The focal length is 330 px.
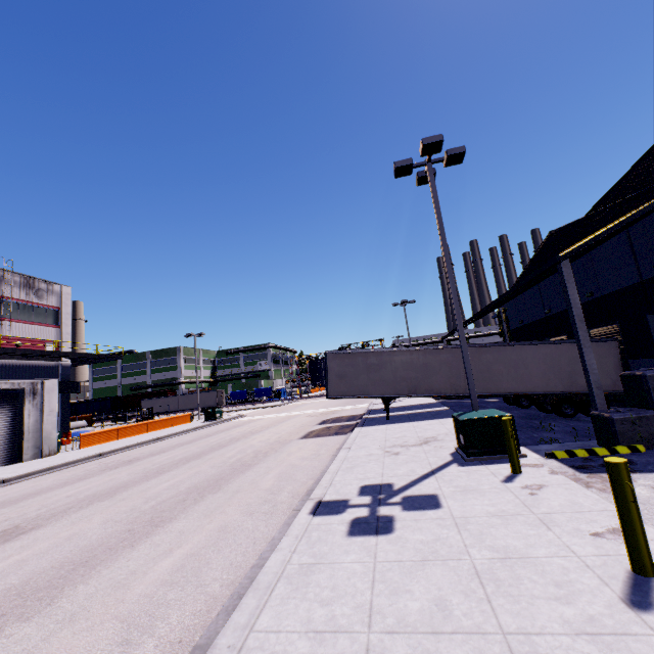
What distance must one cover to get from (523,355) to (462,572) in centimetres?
1621

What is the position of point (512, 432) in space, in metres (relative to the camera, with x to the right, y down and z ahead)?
(4.15, 2.36, 7.31)

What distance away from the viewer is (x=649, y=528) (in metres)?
4.44

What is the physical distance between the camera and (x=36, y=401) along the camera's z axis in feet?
67.9

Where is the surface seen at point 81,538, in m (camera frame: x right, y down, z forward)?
(-5.51, 4.73, 7.33)

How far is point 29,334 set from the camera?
2844cm

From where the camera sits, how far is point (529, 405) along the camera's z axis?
21.5 m

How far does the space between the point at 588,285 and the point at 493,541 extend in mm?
19550

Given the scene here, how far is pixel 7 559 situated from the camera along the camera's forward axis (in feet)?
21.9

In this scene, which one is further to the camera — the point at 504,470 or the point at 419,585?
the point at 504,470

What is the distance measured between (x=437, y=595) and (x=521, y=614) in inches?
32.3

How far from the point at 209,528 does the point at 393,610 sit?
4871 mm

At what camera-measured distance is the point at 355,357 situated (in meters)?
19.2

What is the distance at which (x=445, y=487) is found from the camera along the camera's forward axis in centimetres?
688

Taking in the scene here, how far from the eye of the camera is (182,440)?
74.0 feet

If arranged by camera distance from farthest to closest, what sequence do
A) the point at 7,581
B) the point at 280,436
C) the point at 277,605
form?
the point at 280,436
the point at 7,581
the point at 277,605

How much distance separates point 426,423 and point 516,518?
1050 centimetres

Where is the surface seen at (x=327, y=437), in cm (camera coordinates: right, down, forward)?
(3, 558, 1647)

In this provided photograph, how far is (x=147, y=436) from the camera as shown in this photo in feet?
84.2

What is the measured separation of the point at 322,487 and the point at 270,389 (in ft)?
212

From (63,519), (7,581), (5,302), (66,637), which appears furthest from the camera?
(5,302)

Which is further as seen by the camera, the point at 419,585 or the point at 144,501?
the point at 144,501

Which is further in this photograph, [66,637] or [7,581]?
[7,581]
